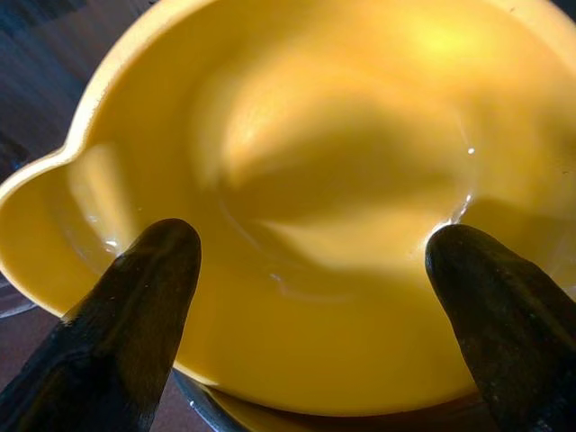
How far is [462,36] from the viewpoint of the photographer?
8.1 cm

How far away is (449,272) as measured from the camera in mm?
90

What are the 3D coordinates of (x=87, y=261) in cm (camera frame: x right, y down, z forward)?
(-6.1, 1.4, 10.8)

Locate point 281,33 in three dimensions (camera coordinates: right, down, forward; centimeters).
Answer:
(-0.2, -4.6, 9.2)

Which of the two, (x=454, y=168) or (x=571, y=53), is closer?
(x=571, y=53)

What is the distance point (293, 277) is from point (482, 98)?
86 mm

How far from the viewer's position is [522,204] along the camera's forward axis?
0.104 meters

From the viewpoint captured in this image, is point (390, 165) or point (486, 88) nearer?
point (486, 88)

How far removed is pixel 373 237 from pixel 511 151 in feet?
0.165

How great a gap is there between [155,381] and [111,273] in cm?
2.4

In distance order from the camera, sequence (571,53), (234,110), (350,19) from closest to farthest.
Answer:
(571,53), (350,19), (234,110)

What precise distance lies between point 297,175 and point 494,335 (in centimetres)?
7.4

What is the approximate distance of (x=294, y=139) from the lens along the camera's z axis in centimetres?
11.7

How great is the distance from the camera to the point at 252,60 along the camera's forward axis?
3.90 inches

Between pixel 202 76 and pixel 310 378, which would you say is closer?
pixel 202 76

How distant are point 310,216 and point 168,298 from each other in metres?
0.065

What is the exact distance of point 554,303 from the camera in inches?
2.48

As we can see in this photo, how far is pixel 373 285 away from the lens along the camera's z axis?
13.3 cm

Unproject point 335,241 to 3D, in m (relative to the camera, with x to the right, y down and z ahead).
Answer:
(0.016, 0.010, 0.132)

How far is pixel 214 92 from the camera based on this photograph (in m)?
0.104

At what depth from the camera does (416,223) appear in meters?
0.124

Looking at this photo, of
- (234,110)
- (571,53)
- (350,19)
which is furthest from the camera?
(234,110)

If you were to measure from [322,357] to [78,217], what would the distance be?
91 mm
